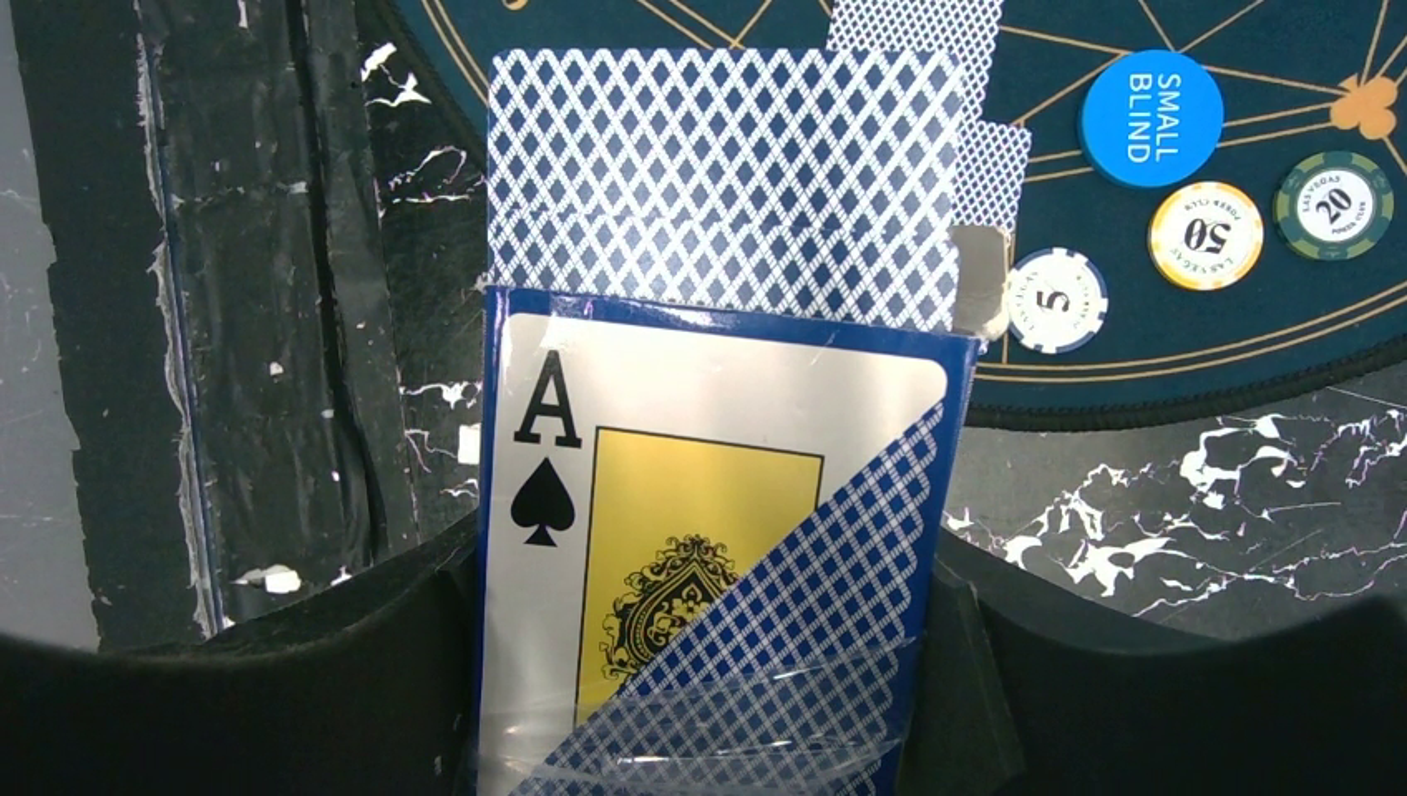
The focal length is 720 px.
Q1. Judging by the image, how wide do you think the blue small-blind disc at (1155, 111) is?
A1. Best guess: 51 millimeters.

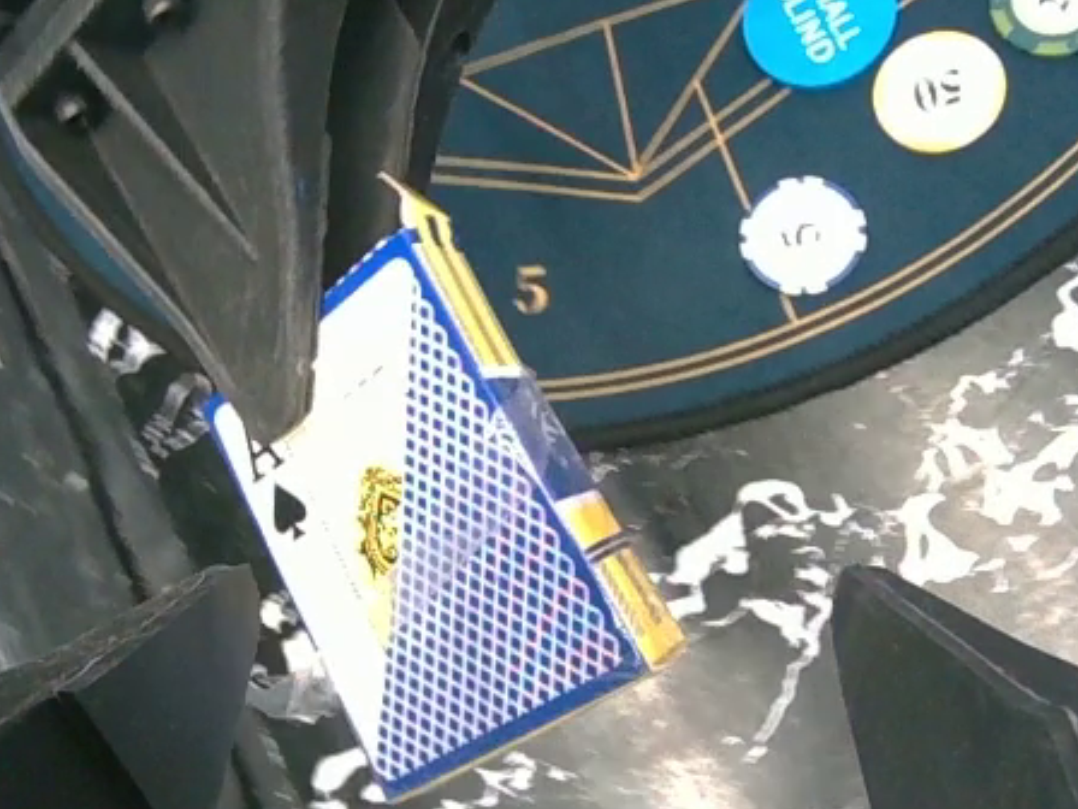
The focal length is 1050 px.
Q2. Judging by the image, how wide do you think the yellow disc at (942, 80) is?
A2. Best guess: 40 millimeters.

